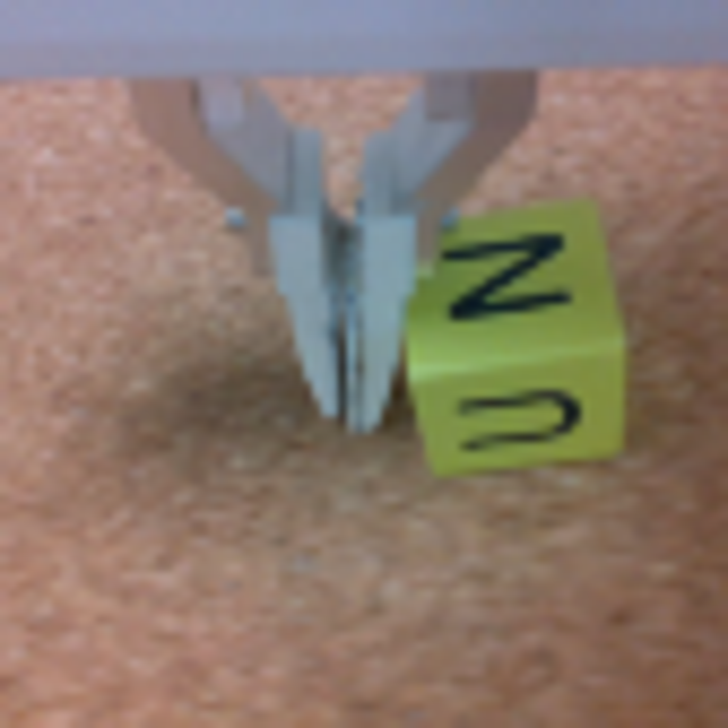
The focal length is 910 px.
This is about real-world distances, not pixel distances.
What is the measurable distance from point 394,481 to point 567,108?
4.38 inches

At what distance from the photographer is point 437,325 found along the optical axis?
0.495 feet

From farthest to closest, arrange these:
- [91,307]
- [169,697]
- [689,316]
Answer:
[91,307]
[689,316]
[169,697]

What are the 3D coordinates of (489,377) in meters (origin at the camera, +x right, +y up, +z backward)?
(0.019, -0.002, -0.148)

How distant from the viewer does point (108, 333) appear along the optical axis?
21.3cm

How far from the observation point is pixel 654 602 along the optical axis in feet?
0.504

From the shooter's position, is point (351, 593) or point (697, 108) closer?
point (351, 593)

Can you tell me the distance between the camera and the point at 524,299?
0.491 ft

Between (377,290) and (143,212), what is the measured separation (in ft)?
0.228

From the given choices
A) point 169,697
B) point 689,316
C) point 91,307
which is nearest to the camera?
point 169,697

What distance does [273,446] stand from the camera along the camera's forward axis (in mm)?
185

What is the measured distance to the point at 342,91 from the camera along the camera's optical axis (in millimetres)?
247

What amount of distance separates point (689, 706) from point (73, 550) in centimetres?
11.5

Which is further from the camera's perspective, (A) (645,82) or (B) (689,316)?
(A) (645,82)

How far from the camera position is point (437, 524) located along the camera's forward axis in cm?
16.9

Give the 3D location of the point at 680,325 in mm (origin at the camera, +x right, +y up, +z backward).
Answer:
(62, 8, -185)

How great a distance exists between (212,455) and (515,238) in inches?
3.00

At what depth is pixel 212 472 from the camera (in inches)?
7.25

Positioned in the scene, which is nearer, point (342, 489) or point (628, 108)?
point (342, 489)

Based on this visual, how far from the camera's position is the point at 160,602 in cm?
17.0

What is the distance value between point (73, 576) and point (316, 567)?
48 millimetres

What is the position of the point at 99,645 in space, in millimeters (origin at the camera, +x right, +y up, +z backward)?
(-50, -51, -167)

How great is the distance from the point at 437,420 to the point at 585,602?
49 mm
